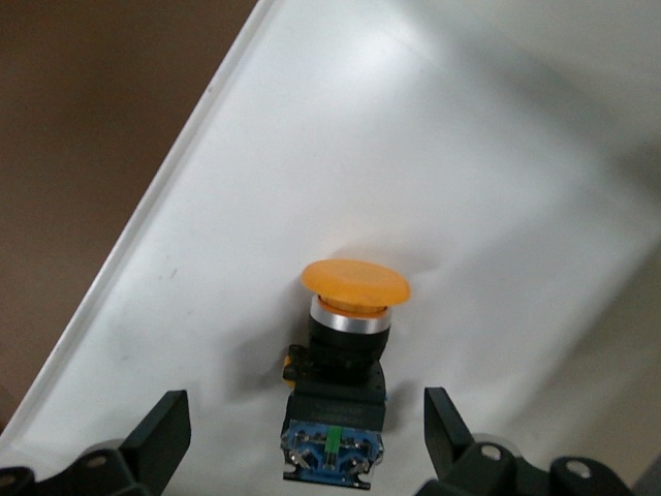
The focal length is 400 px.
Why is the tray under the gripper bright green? It isn't green; it's white.
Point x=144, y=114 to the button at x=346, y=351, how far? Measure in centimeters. 13.4cm
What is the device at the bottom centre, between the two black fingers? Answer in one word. Button
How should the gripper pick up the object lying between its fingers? Close the fingers gently around its dark body, without pressing on the cap or the exposed terminals.
